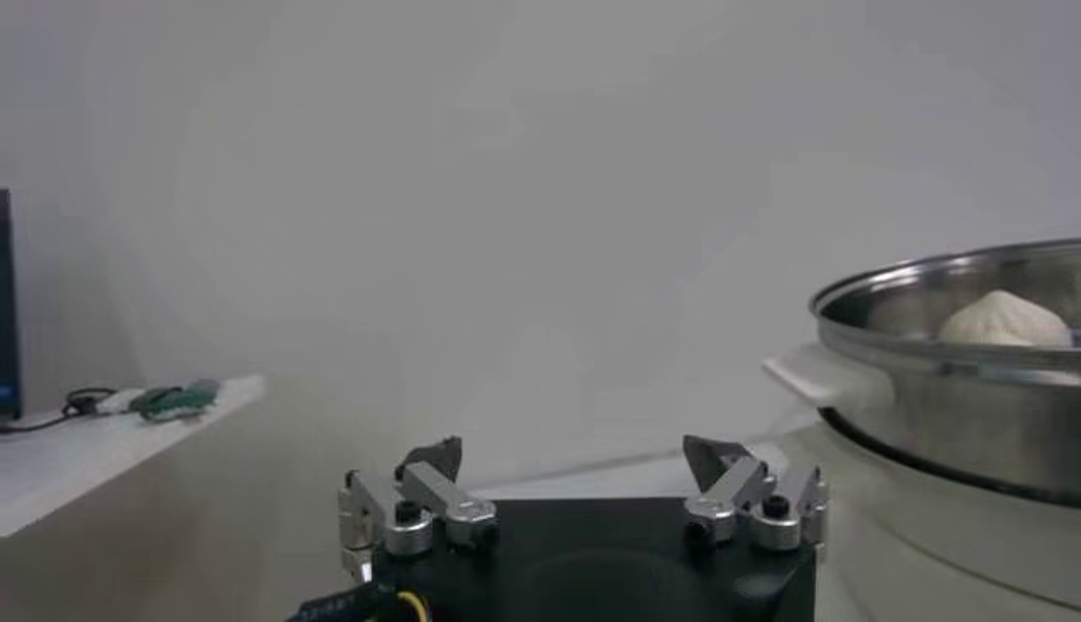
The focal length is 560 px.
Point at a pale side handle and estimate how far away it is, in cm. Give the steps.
Position in the image: (831, 381)
Edge pixels: (776, 357), (889, 406)
Size in the image = sqrt((889 - 776)^2 + (406 - 357)^2) = 123 px
Physical size: about 7.6 cm
Depth = focal length * physical size / size in the image = 560 * 7.6 / 123 = 34.6 cm
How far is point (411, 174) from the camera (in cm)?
63.9
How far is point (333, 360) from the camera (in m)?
0.686
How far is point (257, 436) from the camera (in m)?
0.710
